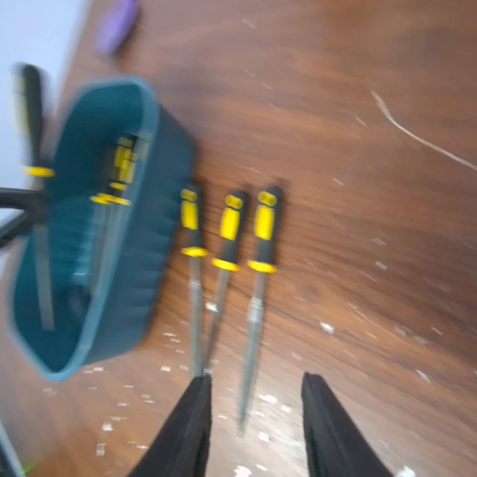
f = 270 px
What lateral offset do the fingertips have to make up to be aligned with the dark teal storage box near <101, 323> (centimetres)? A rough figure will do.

12 centimetres to the left or so.

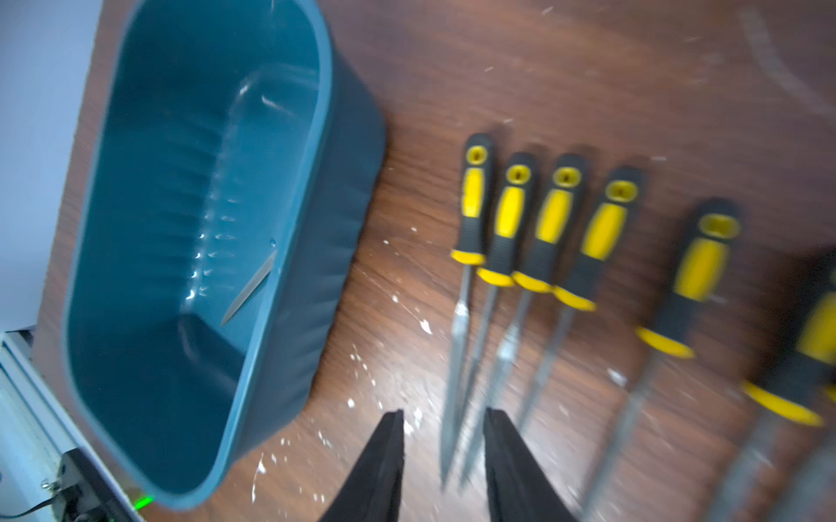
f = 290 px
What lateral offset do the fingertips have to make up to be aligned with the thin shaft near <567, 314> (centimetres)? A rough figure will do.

6 centimetres to the right or so.

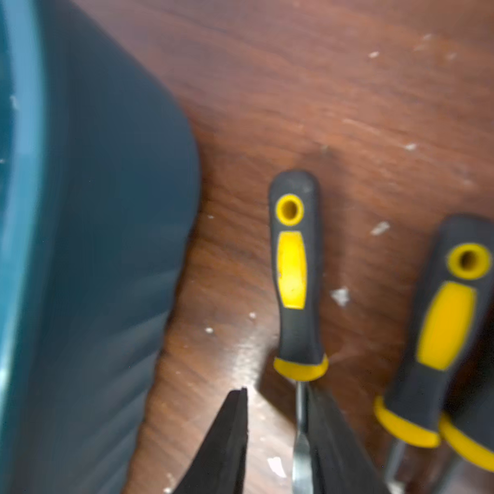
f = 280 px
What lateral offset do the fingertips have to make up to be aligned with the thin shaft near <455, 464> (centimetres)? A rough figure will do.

6 centimetres to the right or so.

